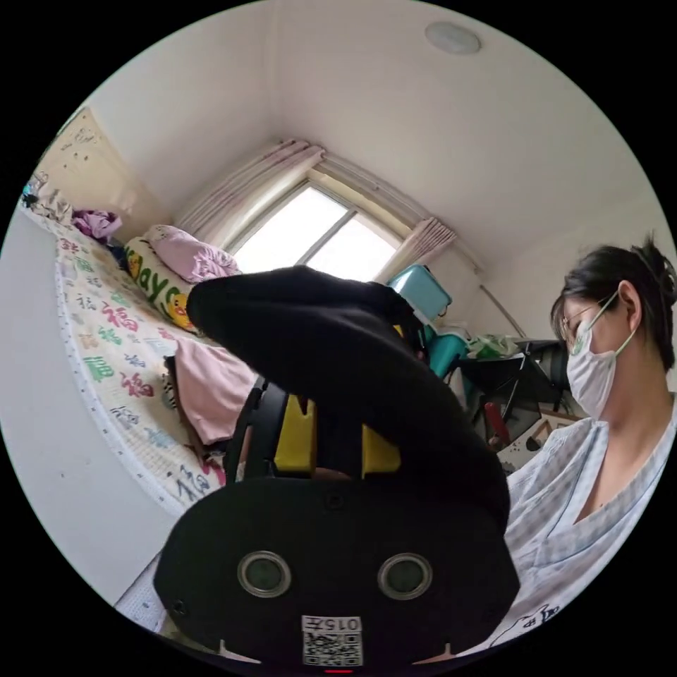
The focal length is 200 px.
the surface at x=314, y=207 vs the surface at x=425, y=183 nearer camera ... the surface at x=425, y=183
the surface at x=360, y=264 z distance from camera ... 6.9 feet
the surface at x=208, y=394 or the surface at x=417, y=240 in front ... the surface at x=208, y=394
